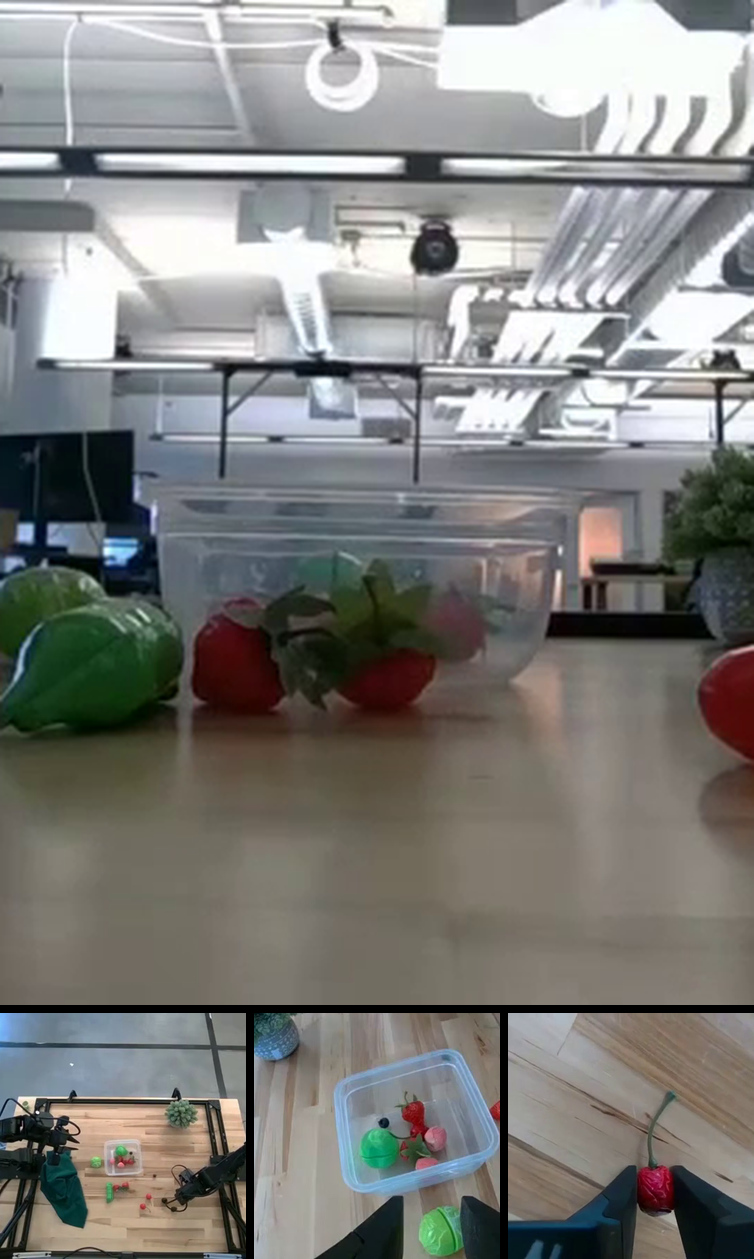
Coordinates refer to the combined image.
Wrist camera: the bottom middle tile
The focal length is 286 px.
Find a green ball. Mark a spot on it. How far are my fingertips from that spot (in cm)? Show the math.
Where the fingertips would meet: at (438, 1211), depth ≈ 11.0 cm
Green ball: at (441, 1231), depth ≈ 29.1 cm
Forward = object depth - fingertip depth = 29.1 - 11.0 = 18.1 cm
Right of the fingertips ≈ 2.0 cm
Down from the fingertips ≈ 5.2 cm
Distance = √(forward² + right² + down²) = √(18.1² + 2.0² + 5.2²) = 18.9 cm
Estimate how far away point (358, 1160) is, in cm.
38.7
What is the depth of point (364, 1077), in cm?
37.9
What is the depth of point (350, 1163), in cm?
32.8
